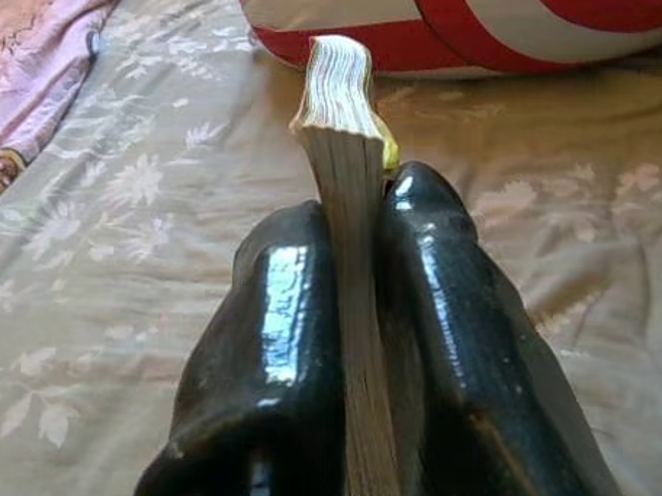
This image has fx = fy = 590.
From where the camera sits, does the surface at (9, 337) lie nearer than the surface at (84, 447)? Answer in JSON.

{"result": false}

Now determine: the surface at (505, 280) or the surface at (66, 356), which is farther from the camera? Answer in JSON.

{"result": "surface at (66, 356)"}

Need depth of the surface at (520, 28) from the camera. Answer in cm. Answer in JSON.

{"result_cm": 59.8}

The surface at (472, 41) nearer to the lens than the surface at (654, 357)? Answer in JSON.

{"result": false}

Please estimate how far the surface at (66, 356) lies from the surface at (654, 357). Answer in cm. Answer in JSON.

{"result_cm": 49.2}

